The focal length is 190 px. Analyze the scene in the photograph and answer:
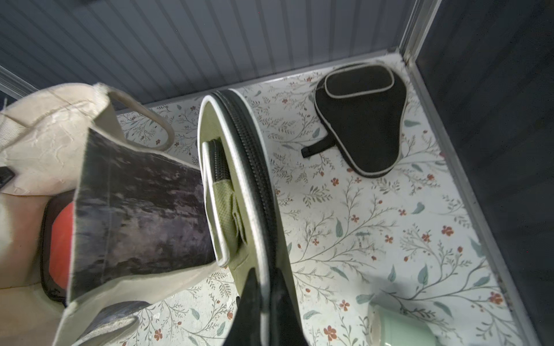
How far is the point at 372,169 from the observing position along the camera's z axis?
372 mm

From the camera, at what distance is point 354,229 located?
0.368m

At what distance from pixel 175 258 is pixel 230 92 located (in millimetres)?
215

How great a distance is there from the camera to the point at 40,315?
0.978 feet

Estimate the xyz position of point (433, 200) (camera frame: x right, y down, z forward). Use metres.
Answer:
(0.299, 0.051, 0.353)

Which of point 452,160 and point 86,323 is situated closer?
point 86,323

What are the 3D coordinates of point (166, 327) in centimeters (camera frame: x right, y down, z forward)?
(-20.3, 29.1, 38.4)

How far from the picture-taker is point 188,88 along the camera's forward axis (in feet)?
2.114

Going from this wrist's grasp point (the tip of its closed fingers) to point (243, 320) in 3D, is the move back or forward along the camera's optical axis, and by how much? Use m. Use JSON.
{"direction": "back", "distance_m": 0.030}

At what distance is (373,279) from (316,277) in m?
0.095

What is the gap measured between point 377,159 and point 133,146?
39.8 centimetres

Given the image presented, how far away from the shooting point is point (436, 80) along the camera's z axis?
445 millimetres

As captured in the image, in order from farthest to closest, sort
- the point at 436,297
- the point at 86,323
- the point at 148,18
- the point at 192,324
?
1. the point at 148,18
2. the point at 192,324
3. the point at 436,297
4. the point at 86,323

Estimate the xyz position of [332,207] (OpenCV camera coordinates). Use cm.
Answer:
(12.9, 7.0, 39.3)

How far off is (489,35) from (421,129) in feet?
0.522

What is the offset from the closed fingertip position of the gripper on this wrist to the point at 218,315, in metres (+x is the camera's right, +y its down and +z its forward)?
(-0.096, 0.208, 0.274)

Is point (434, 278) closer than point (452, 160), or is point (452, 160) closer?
point (434, 278)

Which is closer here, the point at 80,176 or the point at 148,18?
the point at 80,176

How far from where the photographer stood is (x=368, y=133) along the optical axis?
0.400 m

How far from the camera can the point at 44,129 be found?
27.6 centimetres

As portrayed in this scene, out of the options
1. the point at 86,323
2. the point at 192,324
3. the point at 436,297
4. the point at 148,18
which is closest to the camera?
the point at 86,323

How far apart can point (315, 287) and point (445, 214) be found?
0.845 feet

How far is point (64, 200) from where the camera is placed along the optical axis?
343 mm

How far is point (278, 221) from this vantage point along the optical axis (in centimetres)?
8.4

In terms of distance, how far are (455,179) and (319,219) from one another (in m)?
0.257

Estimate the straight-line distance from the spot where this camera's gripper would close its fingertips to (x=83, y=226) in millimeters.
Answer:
162

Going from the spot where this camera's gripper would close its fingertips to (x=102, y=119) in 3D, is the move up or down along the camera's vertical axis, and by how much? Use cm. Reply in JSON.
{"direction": "up", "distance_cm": 10.2}
